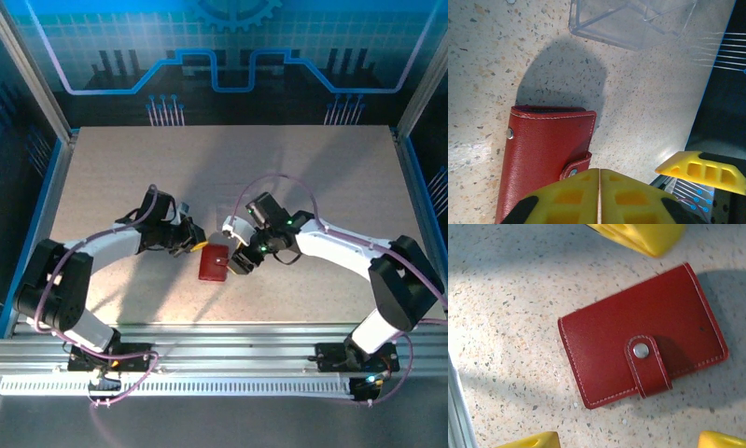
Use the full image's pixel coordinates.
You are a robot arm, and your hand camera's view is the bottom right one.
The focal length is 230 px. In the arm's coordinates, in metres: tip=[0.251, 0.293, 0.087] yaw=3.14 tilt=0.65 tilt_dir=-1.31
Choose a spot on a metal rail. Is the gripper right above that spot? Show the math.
Metal rail: at (448, 408)
Spot straight below the gripper: (649, 422)
Offset right in the picture ≈ -0.182 m
Offset up in the picture ≈ 0.009 m
Picture right, in the arm's axes = (cos(yaw), sin(yaw)) = (cos(3.14), sin(3.14)) = (-1.000, 0.002)
Picture up, in the arm's axes = (-sin(yaw), cos(yaw)) = (-0.002, -1.000)
Move = offset right × picture right + offset up × picture up = -0.182 × (-1.000, 0.002) + 0.009 × (-0.002, -1.000) = (0.182, -0.009) m
Target = tip + move = (0.251, 0.293) + (0.182, -0.009) = (0.433, 0.284) m
Length of the move = √(0.182² + (-0.009)²) = 0.182 m
Lined up (within 0.02 m)? 0.182 ≥ 0.02, so no
